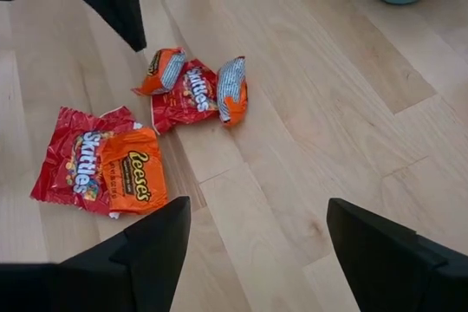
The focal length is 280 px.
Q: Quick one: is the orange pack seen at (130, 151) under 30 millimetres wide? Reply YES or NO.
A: NO
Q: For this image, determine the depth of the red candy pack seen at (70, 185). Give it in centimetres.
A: Around 23.1 centimetres
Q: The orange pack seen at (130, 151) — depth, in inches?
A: Around 9.2 inches
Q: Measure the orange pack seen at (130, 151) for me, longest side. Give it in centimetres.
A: Around 6.8 centimetres
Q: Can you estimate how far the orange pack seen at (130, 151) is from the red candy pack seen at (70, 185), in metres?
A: Around 0.057 metres
